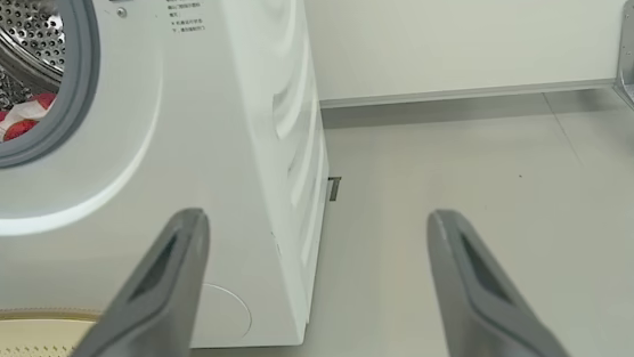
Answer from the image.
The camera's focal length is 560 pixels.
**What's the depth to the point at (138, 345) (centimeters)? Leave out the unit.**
8.1

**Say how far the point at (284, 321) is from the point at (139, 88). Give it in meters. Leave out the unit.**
0.310

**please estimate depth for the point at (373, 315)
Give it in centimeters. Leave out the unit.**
74.1

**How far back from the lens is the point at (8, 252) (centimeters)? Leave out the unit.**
61.6

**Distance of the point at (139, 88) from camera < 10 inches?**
No

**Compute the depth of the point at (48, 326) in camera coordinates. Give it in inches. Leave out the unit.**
24.2

